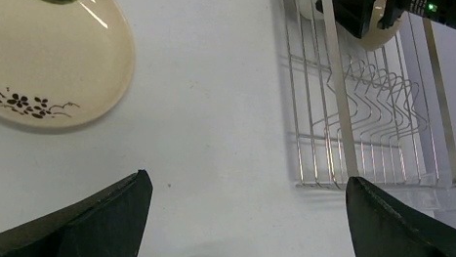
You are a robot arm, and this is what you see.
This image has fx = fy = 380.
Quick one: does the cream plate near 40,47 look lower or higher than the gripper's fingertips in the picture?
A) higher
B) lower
A) higher
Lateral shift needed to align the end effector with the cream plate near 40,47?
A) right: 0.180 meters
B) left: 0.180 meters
B) left: 0.180 meters
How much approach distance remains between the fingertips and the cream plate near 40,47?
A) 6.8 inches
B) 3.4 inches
A) 6.8 inches
